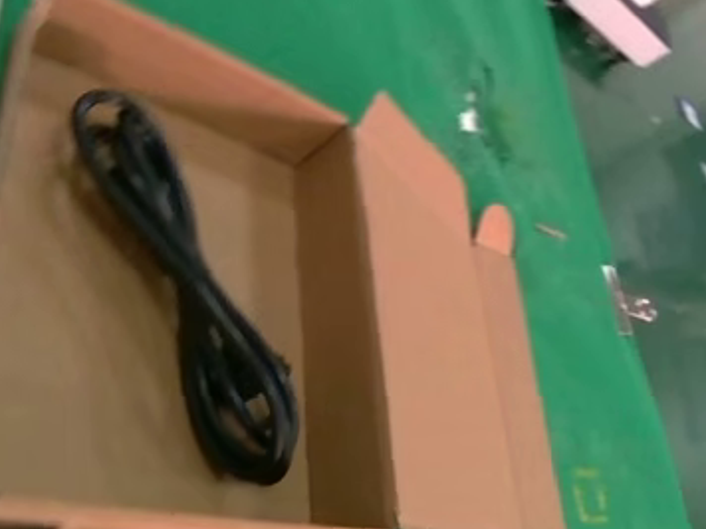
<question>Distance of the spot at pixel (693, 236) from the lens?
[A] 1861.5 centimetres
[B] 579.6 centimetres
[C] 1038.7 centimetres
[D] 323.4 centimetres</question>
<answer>D</answer>
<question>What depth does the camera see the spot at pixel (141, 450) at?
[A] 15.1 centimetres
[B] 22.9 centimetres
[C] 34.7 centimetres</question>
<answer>C</answer>
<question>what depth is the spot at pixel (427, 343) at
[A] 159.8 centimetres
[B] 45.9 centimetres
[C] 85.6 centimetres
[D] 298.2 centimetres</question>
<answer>B</answer>
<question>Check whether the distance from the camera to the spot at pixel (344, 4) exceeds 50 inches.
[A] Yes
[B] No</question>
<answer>B</answer>
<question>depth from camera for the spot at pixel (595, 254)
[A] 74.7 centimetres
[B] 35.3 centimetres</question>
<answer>A</answer>
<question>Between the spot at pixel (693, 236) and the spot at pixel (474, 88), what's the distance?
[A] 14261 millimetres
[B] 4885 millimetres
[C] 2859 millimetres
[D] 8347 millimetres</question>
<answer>C</answer>
